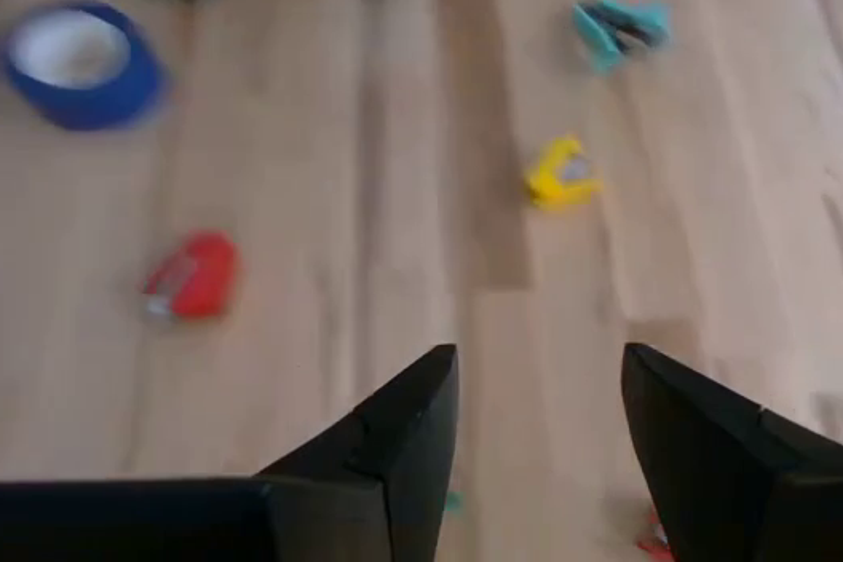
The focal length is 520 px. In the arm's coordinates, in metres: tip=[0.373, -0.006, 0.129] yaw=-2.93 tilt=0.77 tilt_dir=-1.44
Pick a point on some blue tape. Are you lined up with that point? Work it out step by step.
Blue tape: pixel (75, 58)
Where the gripper would land, going straight down: (498, 436)
Error right in the image ≈ -0.225 m
Error up in the image ≈ 0.185 m
Image right, in the arm's axes = (cos(yaw), sin(yaw)) = (cos(-2.93), sin(-2.93)) = (-0.978, -0.210)
Image up, in the arm's axes = (-sin(yaw), cos(yaw)) = (0.210, -0.978)
Move = error right × image right + error up × image up = -0.225 × (-0.978, -0.210) + 0.185 × (0.210, -0.978) = (0.259, -0.134) m
Goal = tip + move = (0.373, -0.006) + (0.259, -0.134) = (0.632, -0.140) m
Length of the move = √(0.259² + (-0.134)²) = 0.292 m
Lined up (within 0.02 m)? 0.292 ≥ 0.02, so no
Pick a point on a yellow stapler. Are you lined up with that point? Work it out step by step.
Yellow stapler: pixel (559, 173)
Where the gripper would land, going straight down: (498, 436)
Error right in the image ≈ 0.030 m
Error up in the image ≈ 0.131 m
Image right, in the arm's axes = (cos(yaw), sin(yaw)) = (cos(-2.93), sin(-2.93)) = (-0.978, -0.210)
Image up, in the arm's axes = (-sin(yaw), cos(yaw)) = (0.210, -0.978)
Move = error right × image right + error up × image up = 0.030 × (-0.978, -0.210) + 0.131 × (0.210, -0.978) = (-0.002, -0.134) m
Goal = tip + move = (0.373, -0.006) + (-0.002, -0.134) = (0.371, -0.140) m
Length of the move = √((-0.002)² + (-0.134)²) = 0.134 m
Lined up (within 0.02 m)? 0.134 ≥ 0.02, so no
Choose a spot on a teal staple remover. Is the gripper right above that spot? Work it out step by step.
Teal staple remover: pixel (620, 24)
Where the gripper would land, going straight down: (498, 436)
Error right in the image ≈ 0.072 m
Error up in the image ≈ 0.237 m
Image right, in the arm's axes = (cos(yaw), sin(yaw)) = (cos(-2.93), sin(-2.93)) = (-0.978, -0.210)
Image up, in the arm's axes = (-sin(yaw), cos(yaw)) = (0.210, -0.978)
Move = error right × image right + error up × image up = 0.072 × (-0.978, -0.210) + 0.237 × (0.210, -0.978) = (-0.021, -0.247) m
Goal = tip + move = (0.373, -0.006) + (-0.021, -0.247) = (0.352, -0.253) m
Length of the move = √((-0.021)² + (-0.247)²) = 0.248 m
Lined up (within 0.02 m)? 0.248 ≥ 0.02, so no
